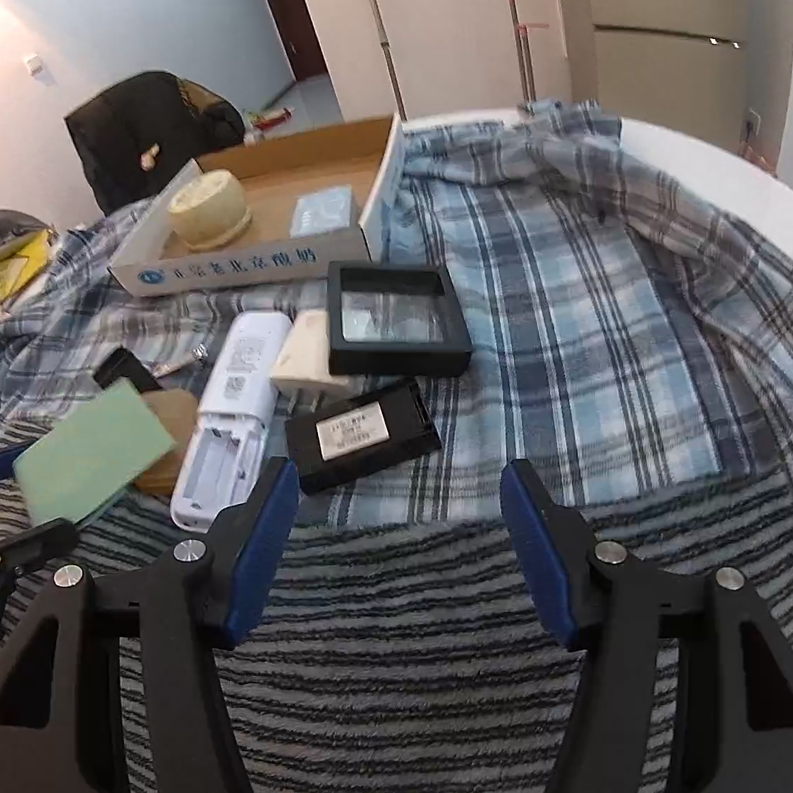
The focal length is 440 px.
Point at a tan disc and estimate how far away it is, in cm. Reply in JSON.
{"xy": [176, 428], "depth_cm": 20.9}
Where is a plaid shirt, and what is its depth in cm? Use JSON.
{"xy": [610, 307], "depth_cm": 22.2}
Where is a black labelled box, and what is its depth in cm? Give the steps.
Pixel: (362, 434)
Endpoints: (347, 400), (373, 473)
Span in pixels = √((373 − 347)² + (473 − 400)²) = 77 px
Physical span ≈ 3.6 cm
Depth = focal length × physical span ÷ span in pixels = 440 × 3.6 ÷ 77 = 20.6 cm
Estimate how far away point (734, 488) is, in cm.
11.4
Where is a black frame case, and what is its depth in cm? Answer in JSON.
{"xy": [397, 321], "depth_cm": 24.9}
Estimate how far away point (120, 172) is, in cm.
126.2
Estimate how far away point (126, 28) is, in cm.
163.1
